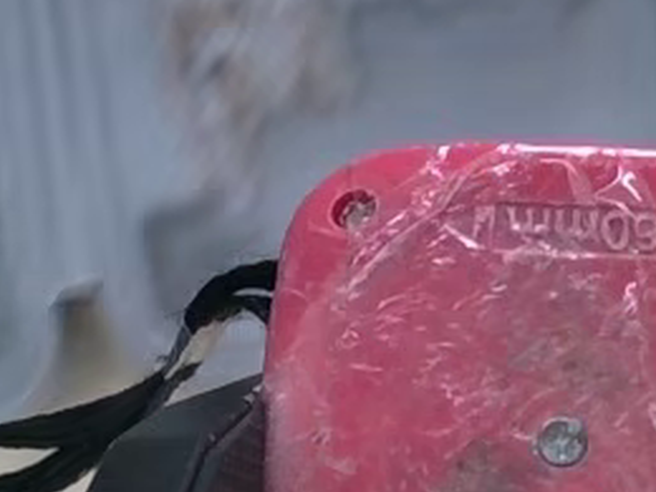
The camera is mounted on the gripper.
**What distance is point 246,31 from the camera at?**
The camera is 20.0 centimeters from point 246,31.

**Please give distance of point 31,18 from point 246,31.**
I'd say 3.9 centimeters.

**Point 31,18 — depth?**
Depth: 19.8 centimeters.

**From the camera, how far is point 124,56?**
It's roughly 19.8 centimeters from the lens.

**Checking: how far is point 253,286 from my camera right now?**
Maybe 12.2 centimeters.

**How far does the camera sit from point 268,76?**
19.8 centimeters, roughly.

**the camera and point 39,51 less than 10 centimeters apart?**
no

